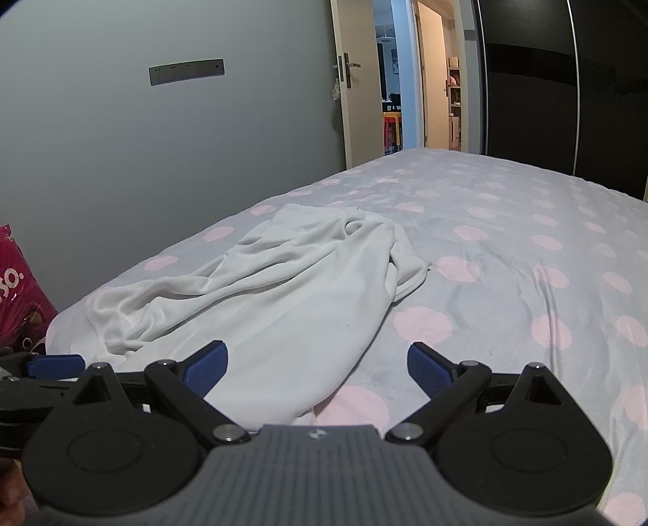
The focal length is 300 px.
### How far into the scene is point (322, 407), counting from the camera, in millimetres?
about 250 mm

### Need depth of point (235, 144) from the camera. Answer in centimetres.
about 146.2 cm

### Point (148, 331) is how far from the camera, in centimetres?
about 33.6 cm

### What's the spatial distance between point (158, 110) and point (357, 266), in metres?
about 1.260 m

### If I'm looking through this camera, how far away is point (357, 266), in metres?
about 0.427 m

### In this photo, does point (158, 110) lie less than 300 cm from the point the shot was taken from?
yes

